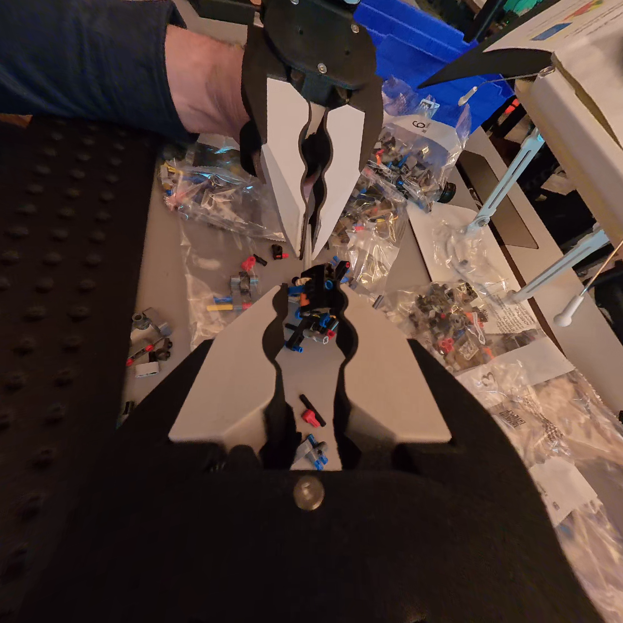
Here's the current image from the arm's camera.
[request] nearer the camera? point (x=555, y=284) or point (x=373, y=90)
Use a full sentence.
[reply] Looking at point (x=555, y=284) and point (x=373, y=90), the camera sits closer to point (x=373, y=90).
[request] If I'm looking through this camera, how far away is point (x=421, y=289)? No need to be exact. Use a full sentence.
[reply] From the lens, point (x=421, y=289) is about 13 inches away.
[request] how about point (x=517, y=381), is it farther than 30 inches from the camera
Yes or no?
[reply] No
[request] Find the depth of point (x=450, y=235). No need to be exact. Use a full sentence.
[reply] Point (x=450, y=235) lies at roughly 15 inches from the camera.
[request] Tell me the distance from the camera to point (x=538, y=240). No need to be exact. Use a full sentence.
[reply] The scene depth at point (x=538, y=240) is 19 inches.
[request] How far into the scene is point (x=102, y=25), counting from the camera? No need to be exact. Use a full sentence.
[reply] In camera coordinates, point (x=102, y=25) has a depth of 8 inches.
